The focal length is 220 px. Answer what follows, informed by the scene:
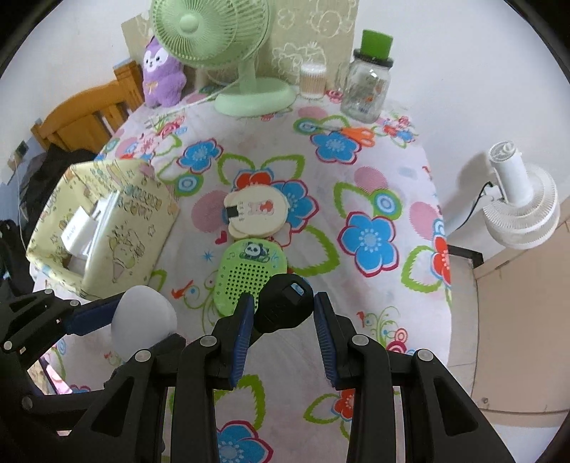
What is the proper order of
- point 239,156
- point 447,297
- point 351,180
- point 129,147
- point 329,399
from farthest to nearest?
point 129,147
point 239,156
point 351,180
point 447,297
point 329,399

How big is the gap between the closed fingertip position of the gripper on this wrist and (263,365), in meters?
0.11

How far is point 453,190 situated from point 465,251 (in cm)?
61.7

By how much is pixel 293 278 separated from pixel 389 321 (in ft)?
0.50

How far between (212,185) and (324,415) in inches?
12.46

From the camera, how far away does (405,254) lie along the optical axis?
243 mm

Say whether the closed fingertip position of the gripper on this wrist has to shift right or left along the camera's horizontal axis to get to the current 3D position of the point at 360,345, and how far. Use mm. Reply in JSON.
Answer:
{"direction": "right", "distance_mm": 28}

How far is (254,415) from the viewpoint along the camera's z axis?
0.558 feet

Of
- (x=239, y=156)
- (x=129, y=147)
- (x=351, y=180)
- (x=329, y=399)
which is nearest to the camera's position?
(x=329, y=399)

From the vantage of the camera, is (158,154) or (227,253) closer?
(227,253)

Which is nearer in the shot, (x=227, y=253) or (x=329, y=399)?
(x=329, y=399)

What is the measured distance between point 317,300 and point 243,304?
38 millimetres

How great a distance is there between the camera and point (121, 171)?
20.0 centimetres

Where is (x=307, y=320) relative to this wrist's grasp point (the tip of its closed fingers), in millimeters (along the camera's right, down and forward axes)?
(24, 42, 84)

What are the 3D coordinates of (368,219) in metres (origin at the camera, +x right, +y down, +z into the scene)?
(0.109, -0.031, 0.264)

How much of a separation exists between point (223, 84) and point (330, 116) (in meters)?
0.26

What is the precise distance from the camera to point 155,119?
1.270 ft

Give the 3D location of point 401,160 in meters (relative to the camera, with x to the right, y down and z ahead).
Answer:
(0.201, -0.142, 0.315)

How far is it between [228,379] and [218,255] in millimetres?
192

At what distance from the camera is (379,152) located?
1.051 feet

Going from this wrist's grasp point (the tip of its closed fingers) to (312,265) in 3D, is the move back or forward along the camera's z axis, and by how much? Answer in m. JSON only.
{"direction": "forward", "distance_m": 0.110}

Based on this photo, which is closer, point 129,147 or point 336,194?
point 336,194

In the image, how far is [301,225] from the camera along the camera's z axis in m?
0.26

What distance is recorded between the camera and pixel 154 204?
21.2 centimetres

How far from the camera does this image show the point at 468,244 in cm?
88.3

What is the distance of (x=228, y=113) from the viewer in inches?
14.51

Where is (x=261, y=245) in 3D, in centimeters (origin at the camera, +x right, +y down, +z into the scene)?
(-2.4, 0.2, 24.1)
